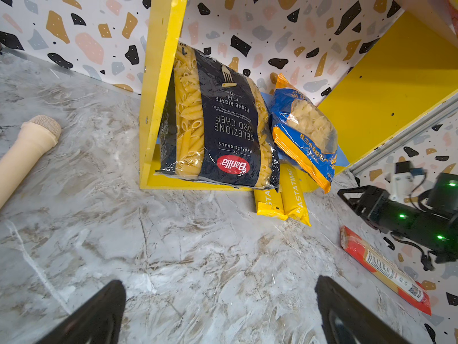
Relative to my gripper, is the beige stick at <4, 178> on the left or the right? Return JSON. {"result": "left"}
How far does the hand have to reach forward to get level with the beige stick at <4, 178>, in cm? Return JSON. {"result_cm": 19.4}
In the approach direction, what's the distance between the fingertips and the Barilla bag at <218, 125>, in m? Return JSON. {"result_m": 0.222}
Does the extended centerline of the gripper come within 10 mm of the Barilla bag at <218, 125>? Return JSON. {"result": false}
